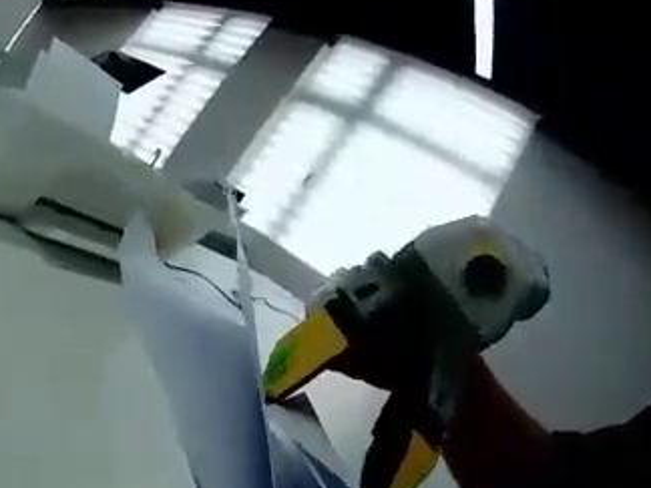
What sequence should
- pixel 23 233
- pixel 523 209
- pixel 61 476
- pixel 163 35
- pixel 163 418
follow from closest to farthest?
pixel 61 476 < pixel 163 418 < pixel 23 233 < pixel 523 209 < pixel 163 35

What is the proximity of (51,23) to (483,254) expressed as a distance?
7.127 metres

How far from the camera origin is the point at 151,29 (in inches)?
157.74

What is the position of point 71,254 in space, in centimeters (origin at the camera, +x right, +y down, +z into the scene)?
(-33.0, 0.2, 48.6)

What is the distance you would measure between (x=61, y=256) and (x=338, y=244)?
7.888 ft

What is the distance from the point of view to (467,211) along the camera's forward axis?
2.668m

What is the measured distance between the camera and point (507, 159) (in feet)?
8.842

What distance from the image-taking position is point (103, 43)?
421.4 centimetres

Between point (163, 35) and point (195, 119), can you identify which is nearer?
point (195, 119)

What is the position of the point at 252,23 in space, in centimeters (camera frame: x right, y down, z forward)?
(-60.4, -213.0, 360.2)

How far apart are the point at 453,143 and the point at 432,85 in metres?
0.523

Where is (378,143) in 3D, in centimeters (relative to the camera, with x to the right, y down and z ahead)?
(38.6, -71.8, 294.9)

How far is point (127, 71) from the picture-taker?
251.2 centimetres

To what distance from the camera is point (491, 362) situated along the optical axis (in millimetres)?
2369

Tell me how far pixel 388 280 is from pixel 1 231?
1.406 feet

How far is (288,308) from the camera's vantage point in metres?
1.477

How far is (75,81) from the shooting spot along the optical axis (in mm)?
670

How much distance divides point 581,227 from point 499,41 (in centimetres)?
135.6

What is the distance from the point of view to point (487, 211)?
263.5cm

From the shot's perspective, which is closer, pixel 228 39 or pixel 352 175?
pixel 352 175

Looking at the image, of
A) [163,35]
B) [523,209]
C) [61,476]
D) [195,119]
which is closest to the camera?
[61,476]

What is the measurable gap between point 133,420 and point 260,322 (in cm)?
64.2

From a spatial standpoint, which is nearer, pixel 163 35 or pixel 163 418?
pixel 163 418
